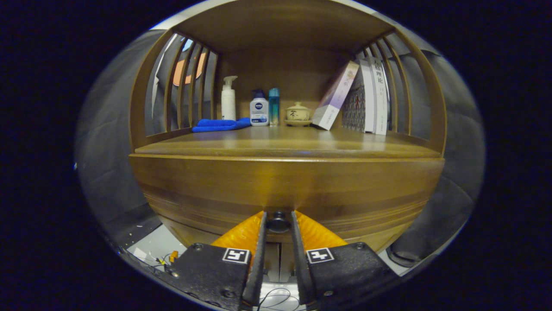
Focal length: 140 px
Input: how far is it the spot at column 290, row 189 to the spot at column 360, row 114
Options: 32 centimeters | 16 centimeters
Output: 32 centimeters
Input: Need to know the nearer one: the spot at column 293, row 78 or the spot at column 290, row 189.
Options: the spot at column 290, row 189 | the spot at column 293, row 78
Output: the spot at column 290, row 189
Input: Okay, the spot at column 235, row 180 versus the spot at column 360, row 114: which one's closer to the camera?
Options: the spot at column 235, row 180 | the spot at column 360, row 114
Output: the spot at column 235, row 180
